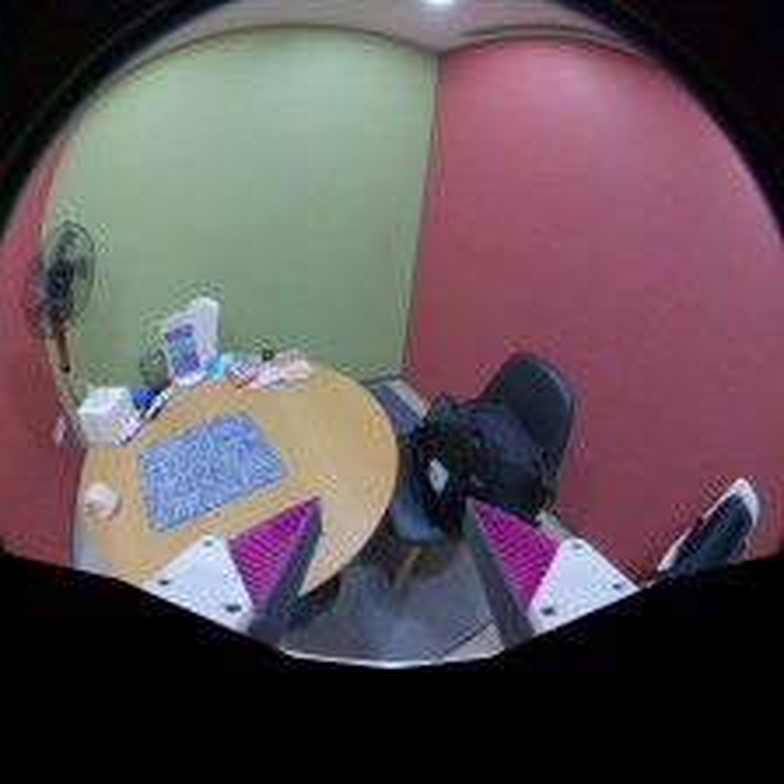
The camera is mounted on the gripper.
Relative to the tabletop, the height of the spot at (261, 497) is 0mm.
